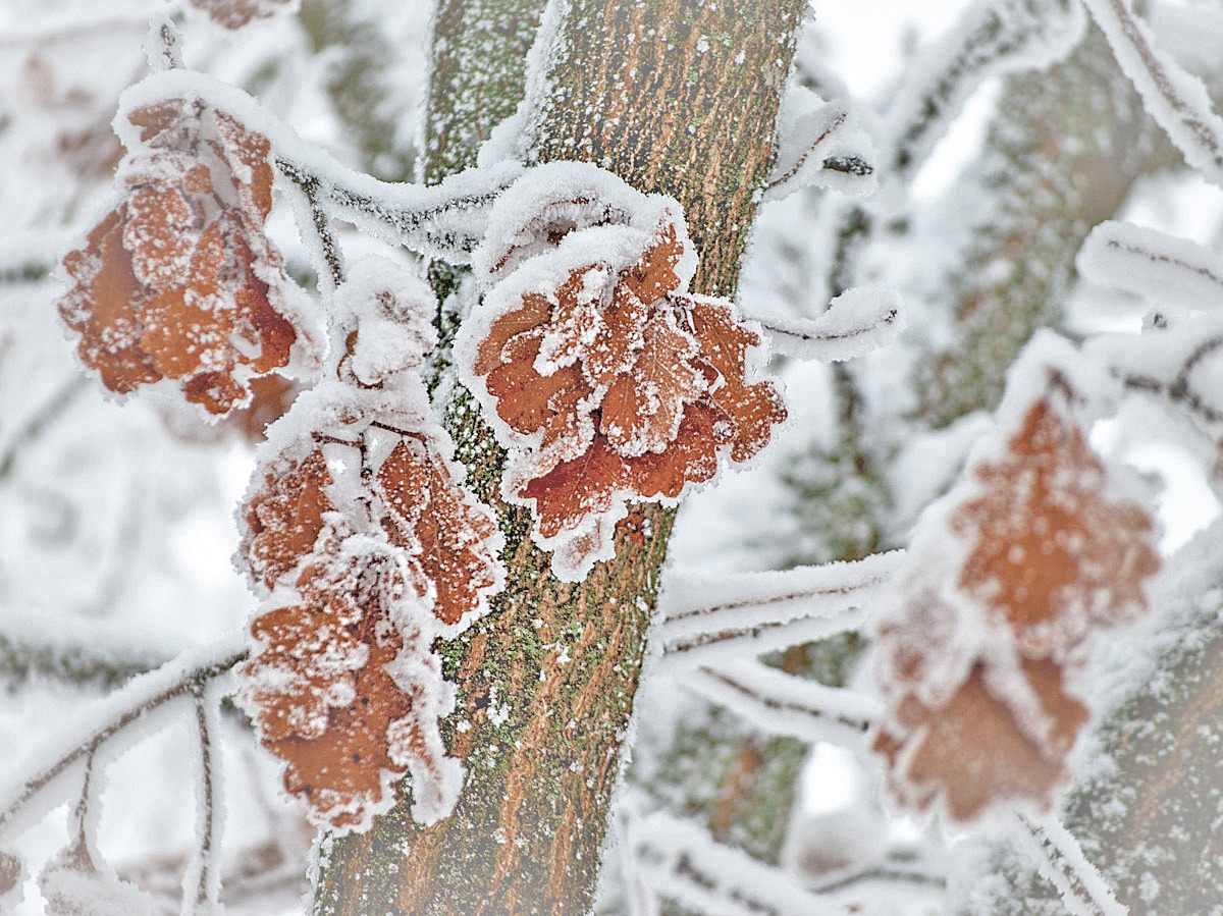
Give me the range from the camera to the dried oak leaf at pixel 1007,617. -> Roughly 31.5 centimeters
